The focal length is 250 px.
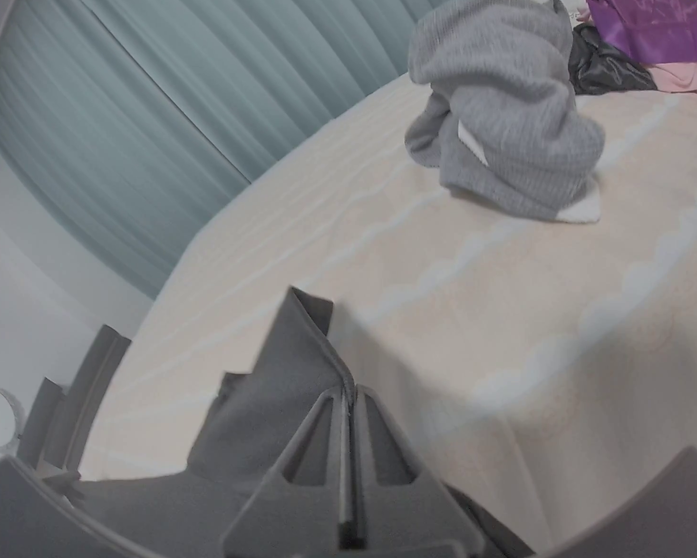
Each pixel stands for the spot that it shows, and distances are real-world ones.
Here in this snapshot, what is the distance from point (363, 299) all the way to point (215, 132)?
4.690ft

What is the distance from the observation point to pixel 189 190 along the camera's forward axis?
4.339 feet

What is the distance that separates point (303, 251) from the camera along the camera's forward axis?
0.269m

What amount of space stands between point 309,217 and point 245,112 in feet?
3.808

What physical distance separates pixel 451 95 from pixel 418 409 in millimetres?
214

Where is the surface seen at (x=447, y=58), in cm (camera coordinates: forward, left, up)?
(13.1, -7.3, 15.7)

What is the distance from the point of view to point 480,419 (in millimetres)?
89

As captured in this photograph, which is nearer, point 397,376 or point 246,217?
point 397,376

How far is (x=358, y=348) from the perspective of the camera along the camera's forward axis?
15.0cm

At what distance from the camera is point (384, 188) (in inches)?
9.75

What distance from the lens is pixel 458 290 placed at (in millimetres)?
132

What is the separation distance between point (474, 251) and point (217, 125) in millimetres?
1458

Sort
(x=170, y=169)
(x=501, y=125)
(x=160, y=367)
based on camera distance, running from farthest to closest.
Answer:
(x=170, y=169) > (x=160, y=367) > (x=501, y=125)

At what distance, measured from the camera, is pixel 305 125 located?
111.4 cm

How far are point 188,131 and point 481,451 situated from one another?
1.634m

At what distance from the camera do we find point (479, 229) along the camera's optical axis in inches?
5.72

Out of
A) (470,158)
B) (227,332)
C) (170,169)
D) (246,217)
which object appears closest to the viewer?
(470,158)

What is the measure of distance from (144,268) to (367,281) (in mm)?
2450

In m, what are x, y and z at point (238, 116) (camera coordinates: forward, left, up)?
(1.054, 0.573, 0.836)

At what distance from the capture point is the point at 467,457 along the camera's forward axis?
0.083m

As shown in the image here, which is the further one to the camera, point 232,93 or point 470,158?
point 232,93

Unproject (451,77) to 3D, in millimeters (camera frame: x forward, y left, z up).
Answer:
(134, -74, 141)

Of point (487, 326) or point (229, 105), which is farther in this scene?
point (229, 105)
